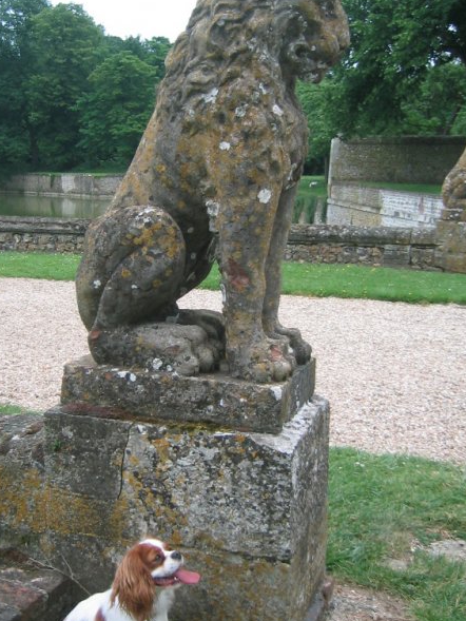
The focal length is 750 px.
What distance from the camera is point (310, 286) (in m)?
12.0

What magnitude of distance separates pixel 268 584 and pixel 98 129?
158 feet

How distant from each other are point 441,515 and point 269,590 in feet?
6.46

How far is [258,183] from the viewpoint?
9.17 ft

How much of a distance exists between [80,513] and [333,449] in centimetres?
300

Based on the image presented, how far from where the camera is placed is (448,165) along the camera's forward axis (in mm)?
33526

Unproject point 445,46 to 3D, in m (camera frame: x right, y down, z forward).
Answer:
(8.42, -10.46, 29.98)

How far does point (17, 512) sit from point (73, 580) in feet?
1.22

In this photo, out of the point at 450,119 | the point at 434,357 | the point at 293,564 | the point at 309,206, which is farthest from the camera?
the point at 450,119

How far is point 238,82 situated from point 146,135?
0.47m

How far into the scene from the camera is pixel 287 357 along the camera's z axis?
2.94m

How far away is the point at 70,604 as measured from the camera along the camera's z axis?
2.93m

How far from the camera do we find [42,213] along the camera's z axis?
35.7 metres

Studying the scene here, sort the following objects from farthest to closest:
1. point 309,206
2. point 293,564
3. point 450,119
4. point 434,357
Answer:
point 450,119, point 309,206, point 434,357, point 293,564

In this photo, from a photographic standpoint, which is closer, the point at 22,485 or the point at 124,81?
the point at 22,485

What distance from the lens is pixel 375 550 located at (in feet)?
12.7

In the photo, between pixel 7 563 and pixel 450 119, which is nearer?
pixel 7 563

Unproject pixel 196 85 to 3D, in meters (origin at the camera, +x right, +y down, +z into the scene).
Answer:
(-0.14, -0.84, 2.82)

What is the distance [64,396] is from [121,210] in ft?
2.52

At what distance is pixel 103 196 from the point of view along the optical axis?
139 ft

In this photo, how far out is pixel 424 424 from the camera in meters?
6.35

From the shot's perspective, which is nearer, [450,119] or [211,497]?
[211,497]

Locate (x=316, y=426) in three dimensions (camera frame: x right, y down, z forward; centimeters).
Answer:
(34, 47, 305)
